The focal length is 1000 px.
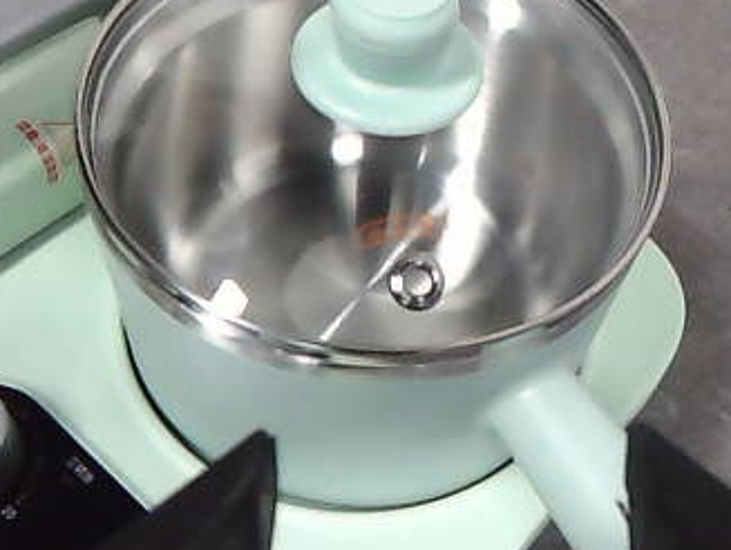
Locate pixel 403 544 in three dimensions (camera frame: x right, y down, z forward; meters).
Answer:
(0.011, 0.078, 0.297)

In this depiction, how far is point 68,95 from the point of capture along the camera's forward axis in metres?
0.34

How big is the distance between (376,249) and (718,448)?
0.506ft

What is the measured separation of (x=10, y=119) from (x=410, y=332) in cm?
14.4

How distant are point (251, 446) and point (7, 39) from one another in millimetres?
226

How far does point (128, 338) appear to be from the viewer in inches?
12.27

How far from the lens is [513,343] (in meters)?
0.24

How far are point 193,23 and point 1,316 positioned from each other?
4.37 inches

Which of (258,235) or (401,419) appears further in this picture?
(258,235)

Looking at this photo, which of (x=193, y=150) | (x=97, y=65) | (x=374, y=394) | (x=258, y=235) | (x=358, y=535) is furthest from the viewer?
(x=258, y=235)

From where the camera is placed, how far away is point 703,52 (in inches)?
19.97

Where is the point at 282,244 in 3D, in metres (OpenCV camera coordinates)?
(-0.029, -0.011, 0.354)

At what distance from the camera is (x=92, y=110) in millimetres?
272

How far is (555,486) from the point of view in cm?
25.0

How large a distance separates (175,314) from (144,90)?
0.09 m

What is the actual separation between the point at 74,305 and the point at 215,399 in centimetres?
8.9

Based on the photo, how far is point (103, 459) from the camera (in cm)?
30.7

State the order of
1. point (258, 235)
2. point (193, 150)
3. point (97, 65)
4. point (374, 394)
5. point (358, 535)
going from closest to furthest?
point (374, 394), point (97, 65), point (358, 535), point (193, 150), point (258, 235)

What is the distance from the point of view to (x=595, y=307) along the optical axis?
0.25 m

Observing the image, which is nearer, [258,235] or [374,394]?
[374,394]

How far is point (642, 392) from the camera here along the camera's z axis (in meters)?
0.34

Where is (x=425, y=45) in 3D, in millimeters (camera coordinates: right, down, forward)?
(14, -55, 239)

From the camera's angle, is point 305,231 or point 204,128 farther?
point 305,231
